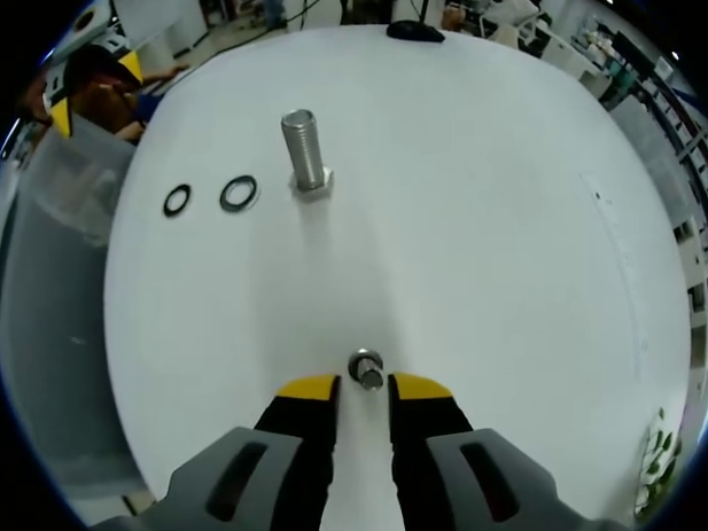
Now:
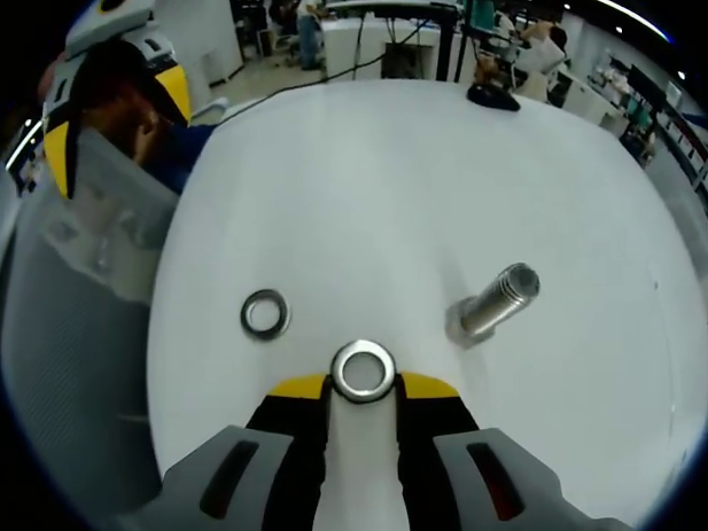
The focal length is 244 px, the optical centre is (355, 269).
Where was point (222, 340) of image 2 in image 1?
[152, 224]
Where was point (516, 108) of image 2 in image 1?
[441, 39]
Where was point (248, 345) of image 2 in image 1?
[166, 222]
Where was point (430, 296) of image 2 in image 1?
[287, 167]
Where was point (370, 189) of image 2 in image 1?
[263, 108]
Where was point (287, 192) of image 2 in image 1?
[207, 122]
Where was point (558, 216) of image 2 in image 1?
[447, 110]
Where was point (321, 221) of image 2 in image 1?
[224, 135]
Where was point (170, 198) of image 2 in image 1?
[130, 148]
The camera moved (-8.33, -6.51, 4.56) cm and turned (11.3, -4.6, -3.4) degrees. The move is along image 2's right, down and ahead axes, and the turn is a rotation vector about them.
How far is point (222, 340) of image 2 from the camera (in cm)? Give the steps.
Same point in image 1: (152, 224)
Lens distortion: too large to triangulate
Depth by eye ≈ 14.1 cm
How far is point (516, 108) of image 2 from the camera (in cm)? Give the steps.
Same point in image 1: (441, 39)
Lens distortion: too large to triangulate
Depth by eye ≈ 28.9 cm
